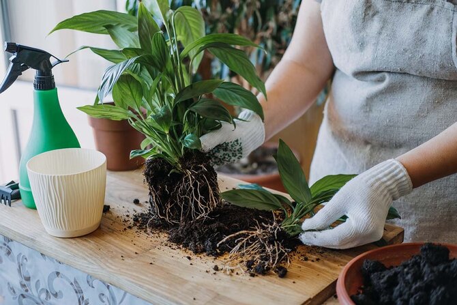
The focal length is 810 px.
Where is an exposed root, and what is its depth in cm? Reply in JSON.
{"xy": [181, 190], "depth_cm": 131.6}
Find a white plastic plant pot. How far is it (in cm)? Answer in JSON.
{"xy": [69, 190], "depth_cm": 124.5}
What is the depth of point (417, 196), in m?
1.47
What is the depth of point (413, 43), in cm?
140.2
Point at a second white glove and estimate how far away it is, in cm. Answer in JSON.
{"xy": [359, 208], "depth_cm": 122.7}
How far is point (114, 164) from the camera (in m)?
1.55
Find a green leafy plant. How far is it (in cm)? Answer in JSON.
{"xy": [290, 211], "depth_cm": 137.2}
